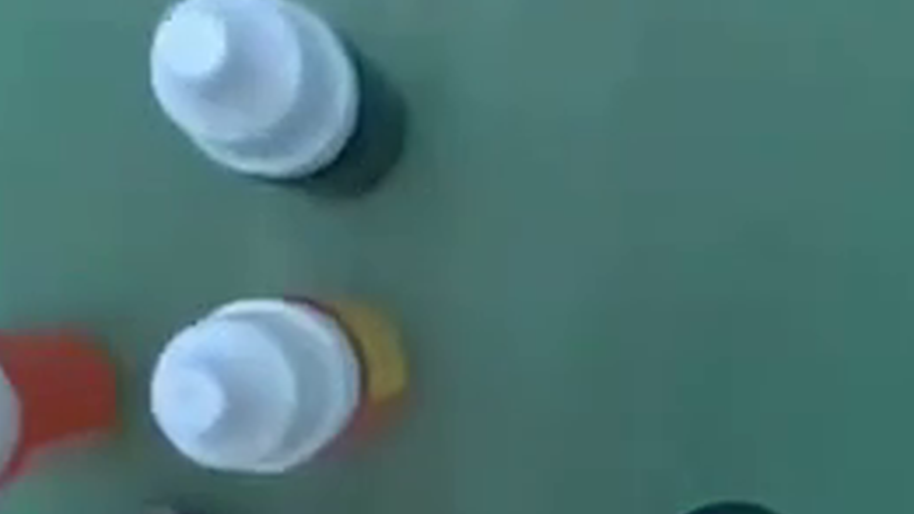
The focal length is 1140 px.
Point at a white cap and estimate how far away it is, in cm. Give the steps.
Position in the image: (257, 92)
Opposite edges: (150, 47), (356, 116)
Size in the image = √((356 − 150)² + (116 − 47)²) = 217 px
Real size ≈ 2.1 cm
Distance = focal length × real size ÷ size in the image = 1140 × 2.1 ÷ 217 = 11.0 cm
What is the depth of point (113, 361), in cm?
15.3
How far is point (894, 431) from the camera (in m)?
0.157
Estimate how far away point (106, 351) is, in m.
0.154
